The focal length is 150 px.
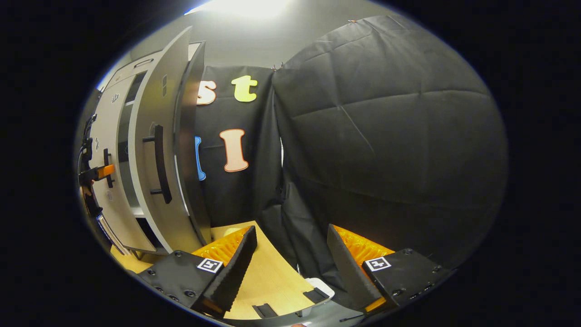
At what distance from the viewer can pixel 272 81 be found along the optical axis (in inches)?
34.99

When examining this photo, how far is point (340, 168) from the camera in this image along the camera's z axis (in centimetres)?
52.4

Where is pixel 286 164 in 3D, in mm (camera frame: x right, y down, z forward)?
(-28, -18, 893)

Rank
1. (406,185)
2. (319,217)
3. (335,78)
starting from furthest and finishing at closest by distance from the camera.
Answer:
(319,217) → (335,78) → (406,185)

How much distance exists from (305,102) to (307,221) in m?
0.71

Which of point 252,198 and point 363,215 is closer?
point 363,215

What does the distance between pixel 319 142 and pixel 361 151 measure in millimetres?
205

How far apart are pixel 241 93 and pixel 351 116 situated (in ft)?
2.47

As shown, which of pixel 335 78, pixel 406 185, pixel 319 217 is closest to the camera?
pixel 406 185

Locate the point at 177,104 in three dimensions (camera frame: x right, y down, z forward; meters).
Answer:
(-0.320, -0.198, 0.282)

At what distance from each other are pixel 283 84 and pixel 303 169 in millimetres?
597

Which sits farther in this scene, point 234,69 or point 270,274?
point 234,69

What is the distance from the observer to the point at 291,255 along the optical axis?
90.1 cm

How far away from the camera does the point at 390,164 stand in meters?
0.35

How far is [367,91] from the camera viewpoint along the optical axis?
1.167 ft

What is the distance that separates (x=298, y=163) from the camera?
780mm

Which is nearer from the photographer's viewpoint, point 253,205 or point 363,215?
point 363,215

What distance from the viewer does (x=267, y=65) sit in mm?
939

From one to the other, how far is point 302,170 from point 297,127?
252 millimetres

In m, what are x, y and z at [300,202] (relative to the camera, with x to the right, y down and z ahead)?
(0.053, 0.233, 0.820)

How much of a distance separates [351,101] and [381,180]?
304mm

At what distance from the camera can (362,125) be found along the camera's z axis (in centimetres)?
40.4

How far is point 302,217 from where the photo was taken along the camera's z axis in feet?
2.62
